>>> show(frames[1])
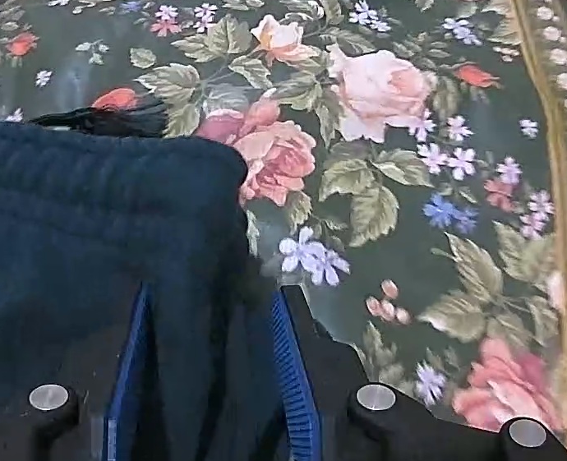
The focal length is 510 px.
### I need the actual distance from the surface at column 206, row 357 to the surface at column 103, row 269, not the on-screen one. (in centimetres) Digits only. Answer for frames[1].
4.0

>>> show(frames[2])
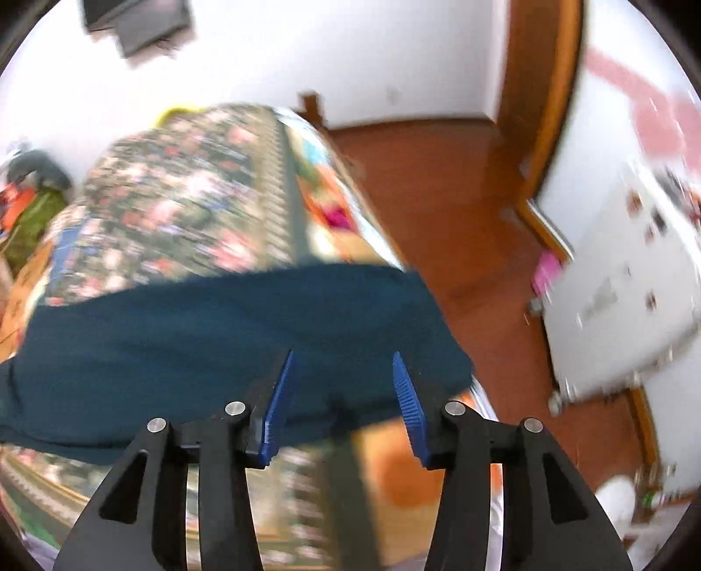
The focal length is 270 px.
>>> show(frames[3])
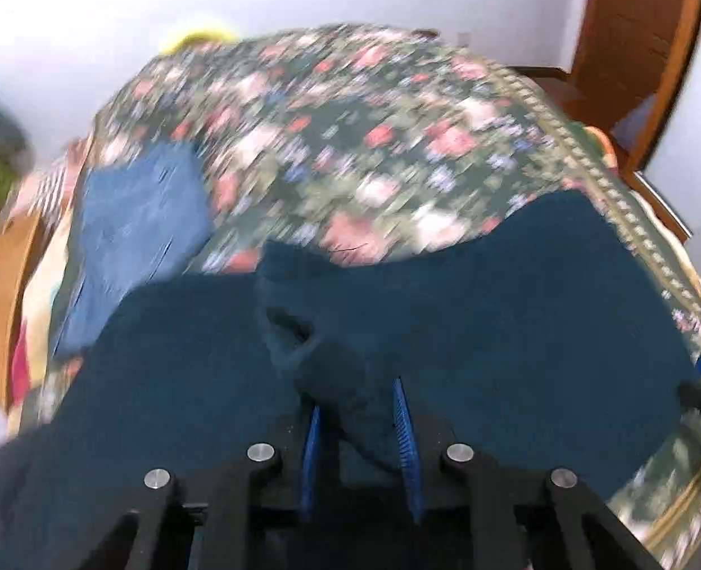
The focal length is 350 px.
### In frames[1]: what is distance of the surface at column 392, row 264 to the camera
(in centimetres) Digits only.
21.2

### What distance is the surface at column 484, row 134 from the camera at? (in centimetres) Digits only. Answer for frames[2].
149.6

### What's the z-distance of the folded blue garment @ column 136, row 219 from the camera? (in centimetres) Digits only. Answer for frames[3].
37.6

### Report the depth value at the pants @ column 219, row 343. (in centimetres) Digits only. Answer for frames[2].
22.7

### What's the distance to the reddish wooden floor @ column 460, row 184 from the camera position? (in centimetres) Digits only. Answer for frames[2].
115.6

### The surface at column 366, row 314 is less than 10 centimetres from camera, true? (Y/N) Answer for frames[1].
N

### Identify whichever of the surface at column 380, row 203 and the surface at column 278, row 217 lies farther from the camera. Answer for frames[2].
surface at column 380, row 203

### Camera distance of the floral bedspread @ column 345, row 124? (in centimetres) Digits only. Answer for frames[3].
34.2

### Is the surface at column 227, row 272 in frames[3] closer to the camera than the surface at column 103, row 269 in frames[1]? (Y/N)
N

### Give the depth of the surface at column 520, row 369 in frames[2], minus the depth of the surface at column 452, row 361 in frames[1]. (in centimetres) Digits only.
47.7

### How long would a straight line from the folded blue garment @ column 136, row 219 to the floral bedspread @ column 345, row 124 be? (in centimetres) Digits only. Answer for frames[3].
28.2

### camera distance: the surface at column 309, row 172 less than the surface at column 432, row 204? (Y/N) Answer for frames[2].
Y

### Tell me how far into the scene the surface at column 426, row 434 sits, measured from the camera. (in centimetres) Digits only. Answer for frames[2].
6.8

